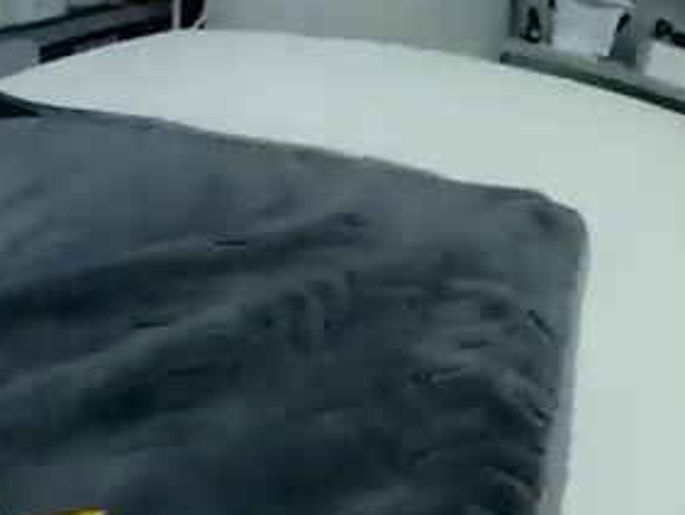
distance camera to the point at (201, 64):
29 in
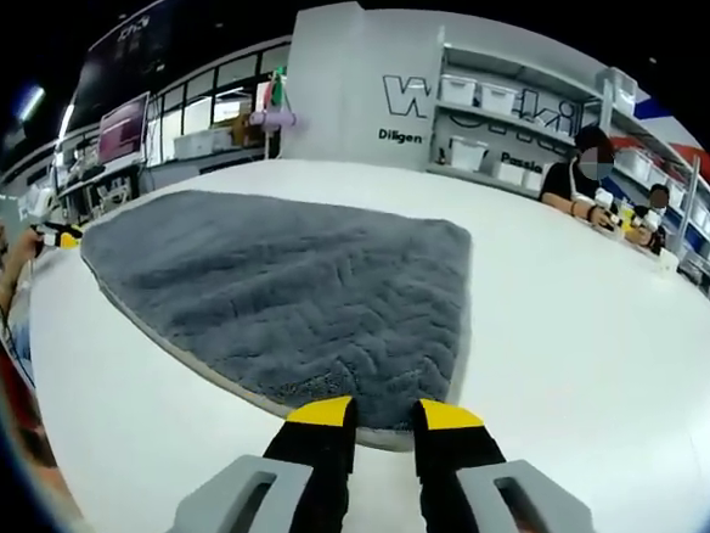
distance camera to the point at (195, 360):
5 in
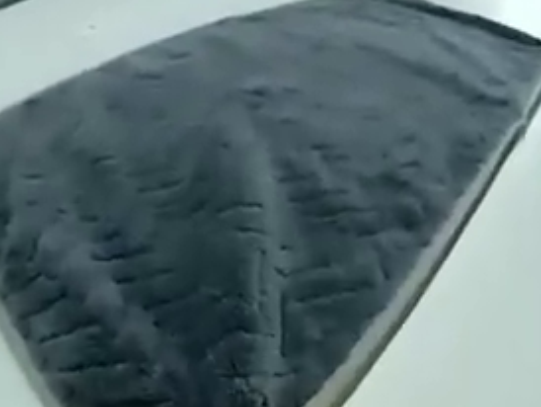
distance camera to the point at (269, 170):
9 in
